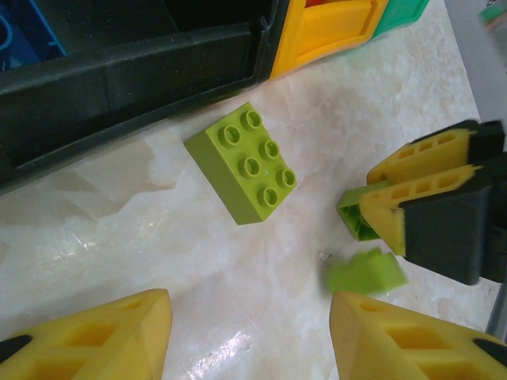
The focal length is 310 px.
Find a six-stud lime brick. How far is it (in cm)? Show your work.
Position in the image: (236, 154)
Edge pixels: (217, 123), (273, 210)
Size in the image = sqrt((273 - 217)**2 + (210 - 123)**2) = 103 px
True size ~ 4.5 cm
Distance = focal length * true size / size in the image = 310 * 4.5 / 103 = 13.5 cm
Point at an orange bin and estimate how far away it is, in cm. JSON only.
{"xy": [319, 31], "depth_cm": 15.7}
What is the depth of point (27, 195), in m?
0.101
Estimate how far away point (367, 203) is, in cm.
18.1
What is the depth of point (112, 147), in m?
0.122
